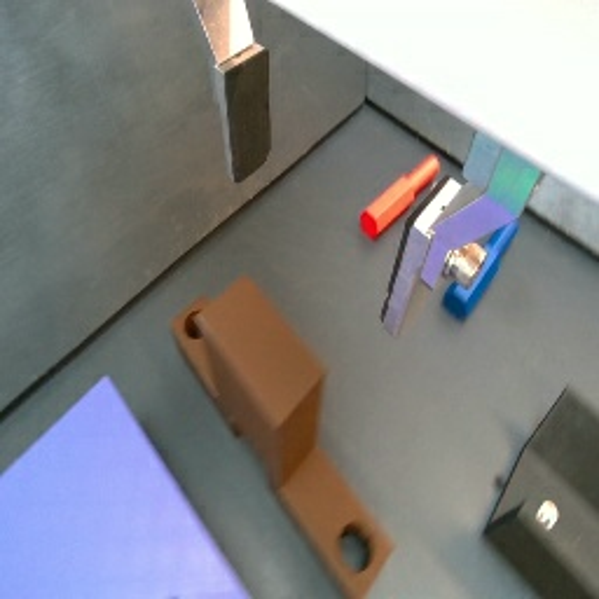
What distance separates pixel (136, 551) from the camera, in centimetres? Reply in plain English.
Estimated at 17.5 cm.
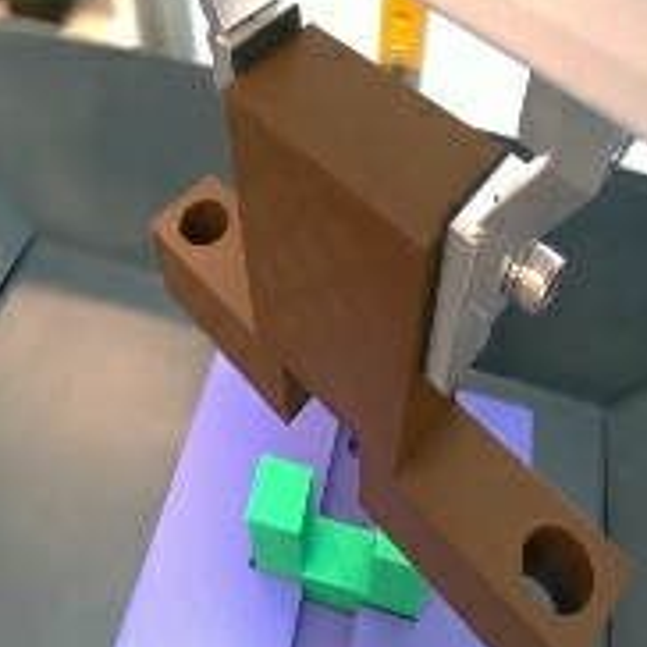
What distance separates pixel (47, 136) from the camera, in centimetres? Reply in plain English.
Estimated at 47.6 cm.
